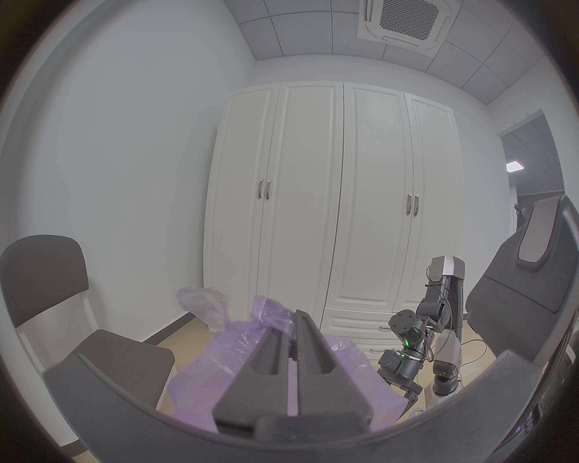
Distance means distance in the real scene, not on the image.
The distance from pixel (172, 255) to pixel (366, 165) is 51.2in.
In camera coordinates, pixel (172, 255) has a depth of 35.4in.
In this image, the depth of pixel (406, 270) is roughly 27.6in.
